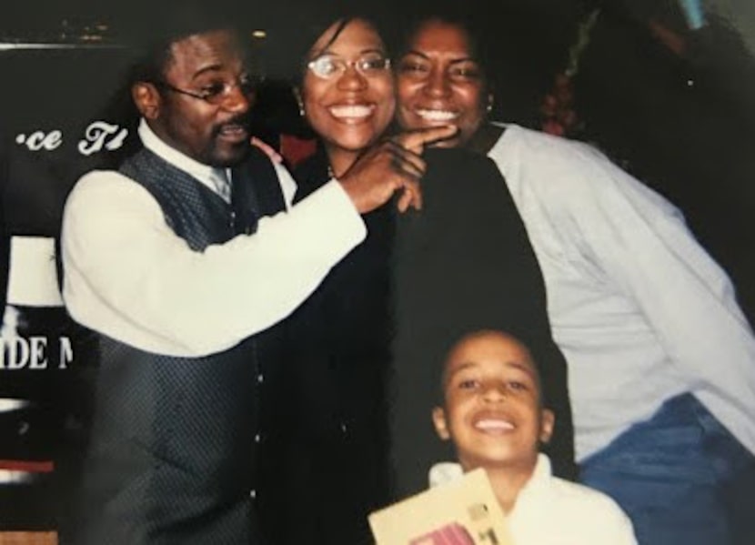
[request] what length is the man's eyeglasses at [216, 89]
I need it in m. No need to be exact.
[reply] Roughly 0.14m at its longest.
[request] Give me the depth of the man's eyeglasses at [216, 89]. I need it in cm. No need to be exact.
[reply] Its depth is about 264cm.
